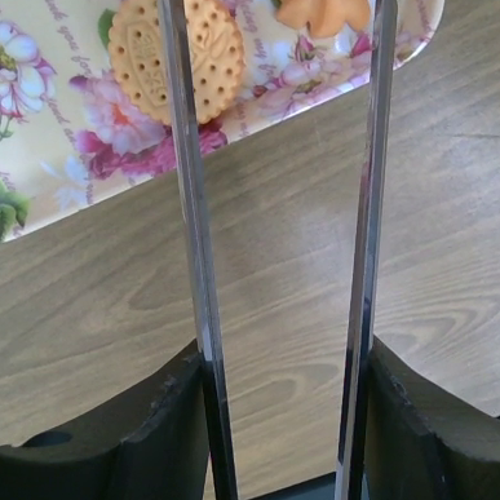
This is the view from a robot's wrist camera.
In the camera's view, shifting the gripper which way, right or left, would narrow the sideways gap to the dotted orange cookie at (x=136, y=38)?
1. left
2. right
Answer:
1
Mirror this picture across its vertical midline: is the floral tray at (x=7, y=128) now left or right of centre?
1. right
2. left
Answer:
1
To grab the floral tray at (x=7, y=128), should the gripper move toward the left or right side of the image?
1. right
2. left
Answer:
2
